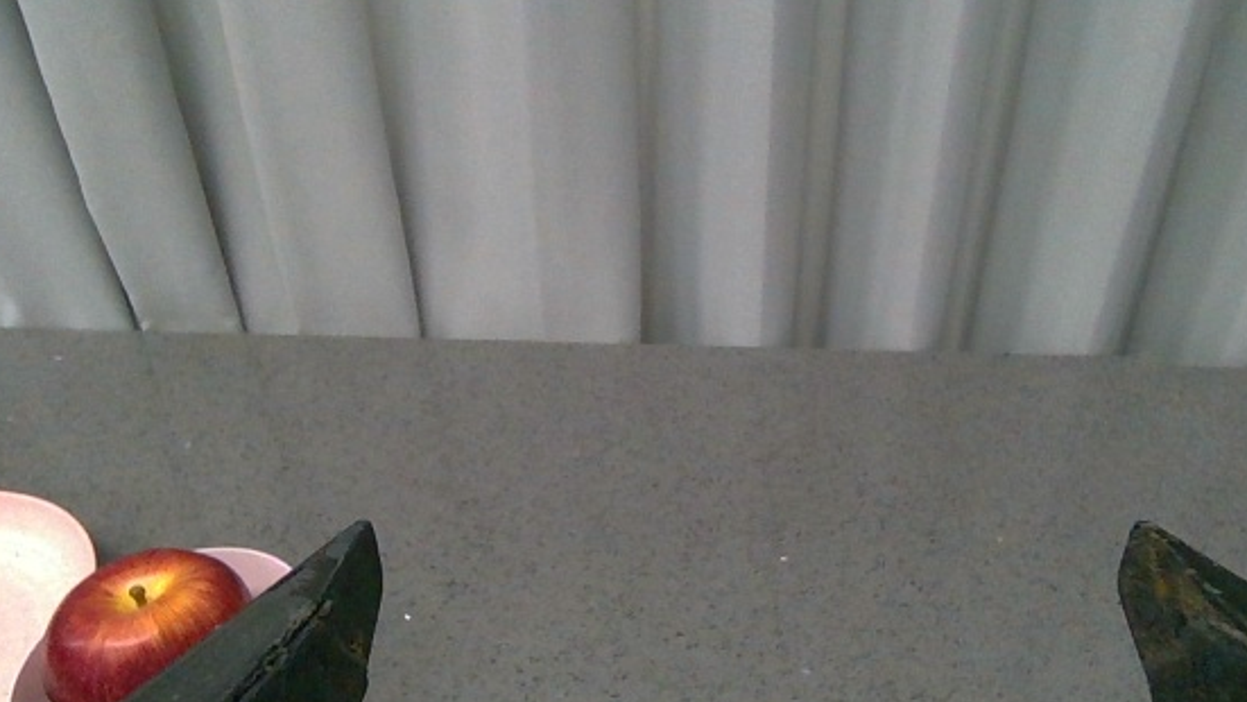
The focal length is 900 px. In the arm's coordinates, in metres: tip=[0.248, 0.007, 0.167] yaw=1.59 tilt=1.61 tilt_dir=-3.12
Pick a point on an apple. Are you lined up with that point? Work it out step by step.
Apple: pixel (139, 619)
Going straight down, the gripper lands: below the picture
Error right in the picture ≈ -0.220 m
Error up in the picture ≈ 0.181 m
Picture right, in the arm's axes = (cos(yaw), sin(yaw)) = (cos(1.59), sin(1.59)) = (-0.019, 1.000)
Picture up, in the arm's axes = (-sin(yaw), cos(yaw)) = (-1.000, -0.019)
Move = error right × picture right + error up × picture up = -0.220 × (-0.019, 1.000) + 0.181 × (-1.000, -0.019) = (-0.177, -0.223) m
Goal = tip + move = (0.248, 0.007) + (-0.177, -0.223) = (0.071, -0.216) m
Distance to move = √((-0.177)² + (-0.223)²) = 0.285 m
Lined up (within 0.02 m)? 0.285 ≥ 0.02, so no
